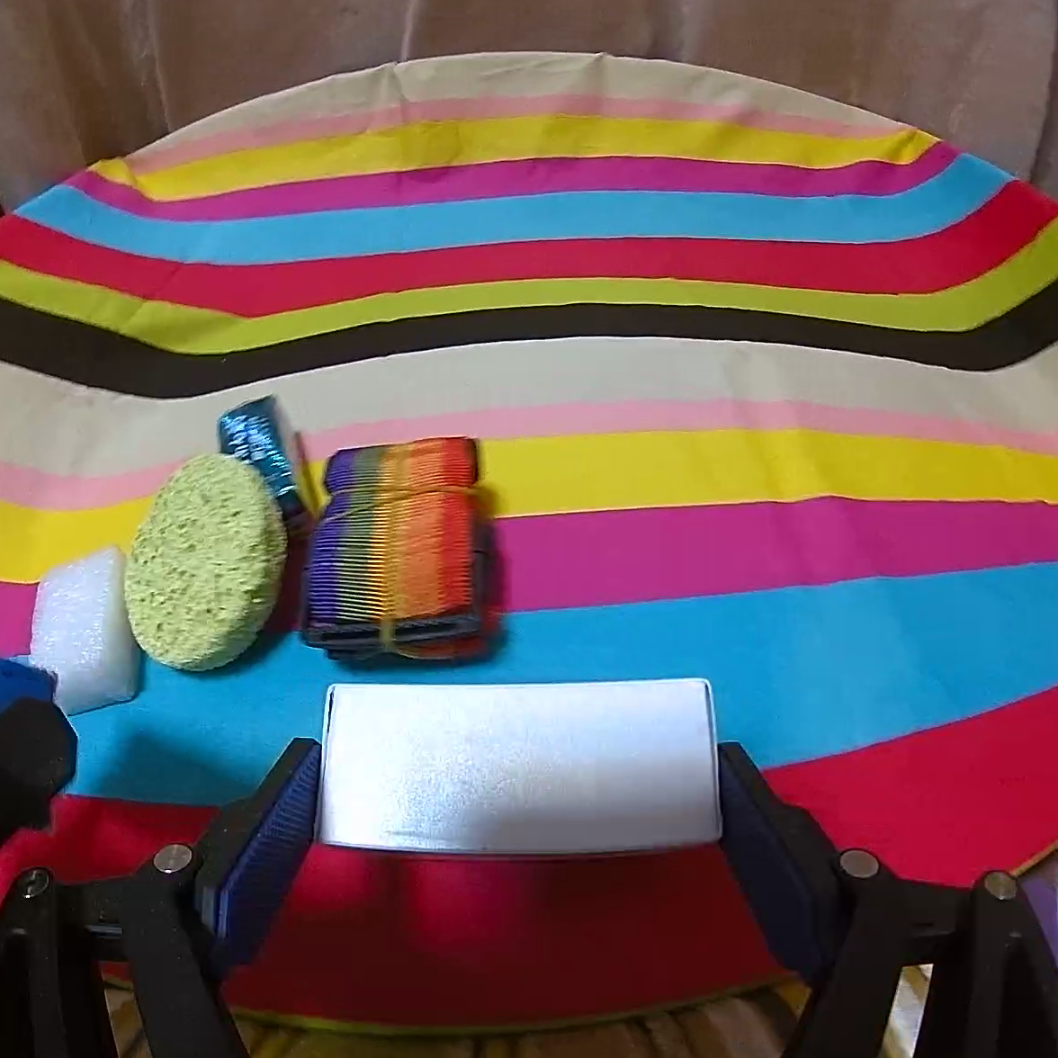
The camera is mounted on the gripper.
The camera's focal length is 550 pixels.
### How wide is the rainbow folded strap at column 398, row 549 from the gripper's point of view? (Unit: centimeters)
Close to 5.9 centimeters.

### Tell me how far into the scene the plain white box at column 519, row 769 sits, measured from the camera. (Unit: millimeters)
The depth is 103 millimeters.

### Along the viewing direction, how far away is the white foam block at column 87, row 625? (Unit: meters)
Maybe 0.164 meters.

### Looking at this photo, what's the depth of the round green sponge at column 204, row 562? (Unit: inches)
Approximately 6.7 inches.

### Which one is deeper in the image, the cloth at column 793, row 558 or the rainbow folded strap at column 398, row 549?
The cloth is more distant.

